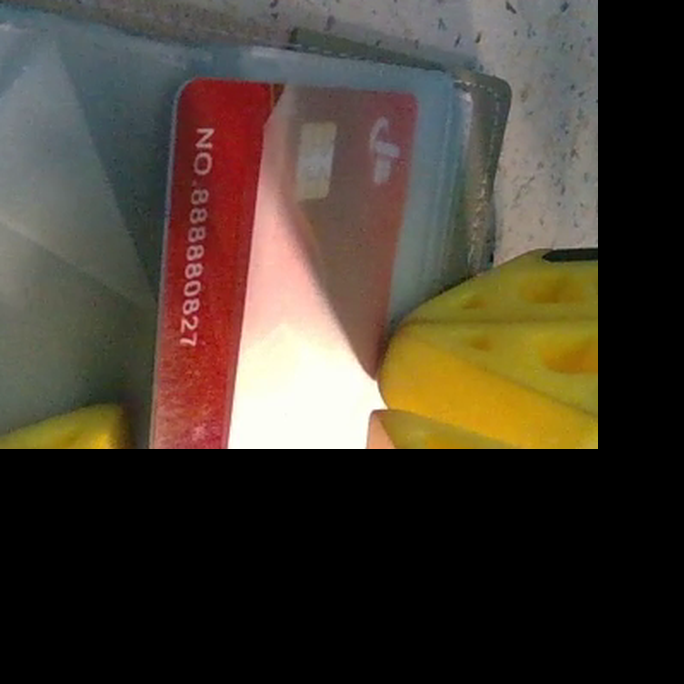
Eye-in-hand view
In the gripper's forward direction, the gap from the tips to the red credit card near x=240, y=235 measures 1 cm.
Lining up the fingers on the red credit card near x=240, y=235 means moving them 0 cm to the left and 3 cm up.
